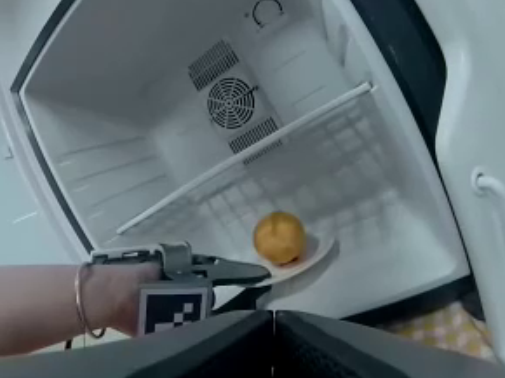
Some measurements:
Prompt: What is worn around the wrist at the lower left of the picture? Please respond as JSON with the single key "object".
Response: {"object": "bracelet"}

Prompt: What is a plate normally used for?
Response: Holding or serving food

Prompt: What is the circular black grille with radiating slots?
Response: A fan cover

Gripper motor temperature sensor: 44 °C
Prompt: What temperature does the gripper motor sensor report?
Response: The gripper motor sensor reports a temperature of 44 °C.

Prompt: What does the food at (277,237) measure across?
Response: The food at (277,237) is roughly 0.071 m across.

